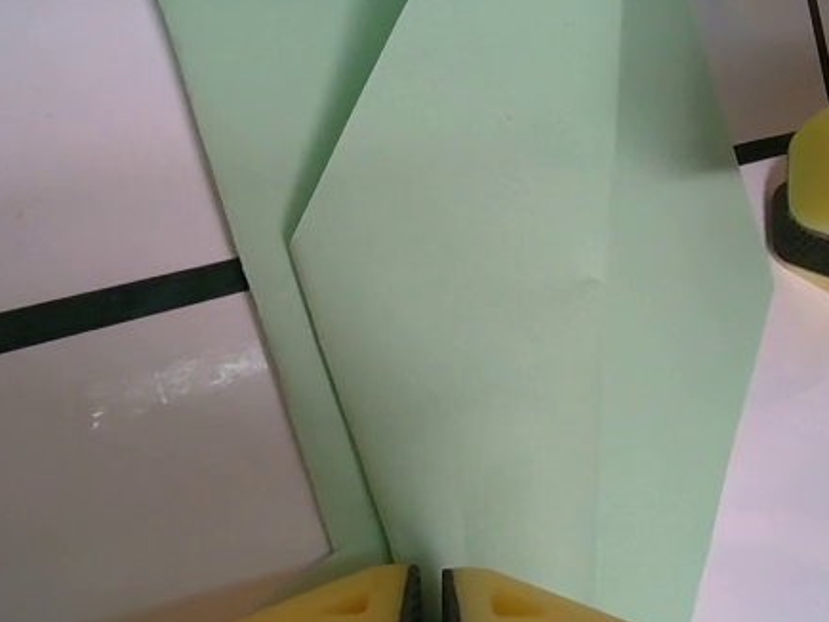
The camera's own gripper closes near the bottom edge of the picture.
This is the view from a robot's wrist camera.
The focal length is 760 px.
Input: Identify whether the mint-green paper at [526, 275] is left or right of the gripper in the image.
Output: right
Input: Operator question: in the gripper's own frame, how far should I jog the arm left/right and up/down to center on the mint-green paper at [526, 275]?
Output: 1.4 centimeters to the right; 3.0 centimeters up
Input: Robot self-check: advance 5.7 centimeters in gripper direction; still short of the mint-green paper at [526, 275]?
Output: no
